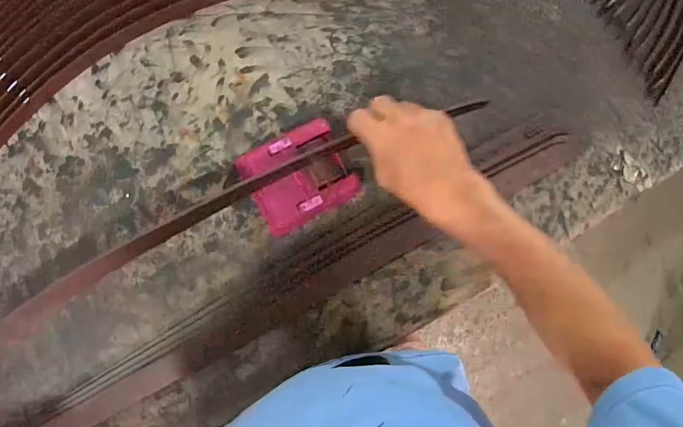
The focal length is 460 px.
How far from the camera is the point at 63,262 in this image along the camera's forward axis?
47.7cm

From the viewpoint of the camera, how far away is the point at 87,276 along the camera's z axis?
483mm

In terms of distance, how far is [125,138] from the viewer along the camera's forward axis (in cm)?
50.6

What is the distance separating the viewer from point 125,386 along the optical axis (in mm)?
477

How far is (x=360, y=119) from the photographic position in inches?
17.21

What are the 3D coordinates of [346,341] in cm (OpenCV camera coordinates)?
(0.8, 15.4, 53.9)

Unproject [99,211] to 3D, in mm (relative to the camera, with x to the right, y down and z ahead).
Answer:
(-284, -12, 492)

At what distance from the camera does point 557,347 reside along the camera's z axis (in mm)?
340

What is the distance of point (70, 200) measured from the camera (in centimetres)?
48.7

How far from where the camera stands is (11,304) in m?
0.458

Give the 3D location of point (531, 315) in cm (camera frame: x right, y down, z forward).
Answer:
(16.3, 7.7, 35.8)

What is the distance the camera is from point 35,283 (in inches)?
18.37
